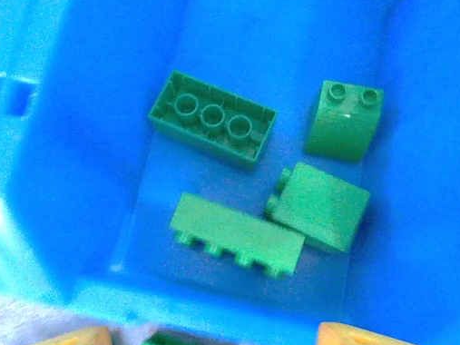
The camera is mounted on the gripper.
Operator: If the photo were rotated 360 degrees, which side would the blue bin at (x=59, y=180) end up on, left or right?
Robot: Left
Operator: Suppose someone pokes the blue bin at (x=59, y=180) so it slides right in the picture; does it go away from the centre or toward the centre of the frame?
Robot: Toward the centre
